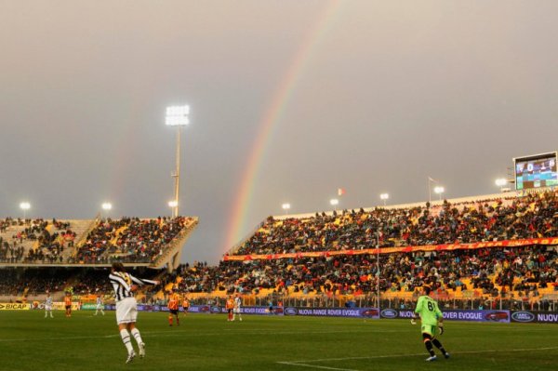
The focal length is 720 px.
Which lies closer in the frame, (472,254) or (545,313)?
(545,313)

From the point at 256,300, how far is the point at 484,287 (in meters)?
20.9

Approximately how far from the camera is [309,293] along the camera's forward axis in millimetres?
69062

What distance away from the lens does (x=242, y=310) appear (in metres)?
67.1

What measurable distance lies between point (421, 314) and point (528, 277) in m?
40.5

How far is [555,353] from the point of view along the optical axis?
71.5 ft

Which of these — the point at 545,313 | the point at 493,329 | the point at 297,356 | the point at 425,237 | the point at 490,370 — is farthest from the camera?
the point at 425,237

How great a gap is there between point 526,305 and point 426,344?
3323 cm

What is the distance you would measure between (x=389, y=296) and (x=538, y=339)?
1276 inches

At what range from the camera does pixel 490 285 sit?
187 ft

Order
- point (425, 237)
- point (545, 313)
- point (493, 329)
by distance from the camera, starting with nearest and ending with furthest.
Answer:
point (493, 329)
point (545, 313)
point (425, 237)

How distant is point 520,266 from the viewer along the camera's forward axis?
58812 millimetres

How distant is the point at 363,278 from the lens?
67.6 metres

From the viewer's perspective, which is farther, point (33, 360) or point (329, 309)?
point (329, 309)

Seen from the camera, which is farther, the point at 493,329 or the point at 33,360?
the point at 493,329

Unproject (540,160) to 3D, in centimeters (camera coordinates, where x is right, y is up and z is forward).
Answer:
(2599, 249, 7175)

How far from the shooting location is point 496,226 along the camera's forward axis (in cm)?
6731

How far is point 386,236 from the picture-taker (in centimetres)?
7550

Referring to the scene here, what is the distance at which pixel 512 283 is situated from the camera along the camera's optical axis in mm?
56531

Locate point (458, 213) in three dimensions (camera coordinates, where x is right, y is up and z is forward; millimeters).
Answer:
(18345, -2859, 74062)

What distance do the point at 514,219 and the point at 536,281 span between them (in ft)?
40.2

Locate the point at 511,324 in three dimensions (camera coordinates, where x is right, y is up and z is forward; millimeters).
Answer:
(14464, -8661, 44875)

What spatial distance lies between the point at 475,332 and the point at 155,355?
62.8 feet
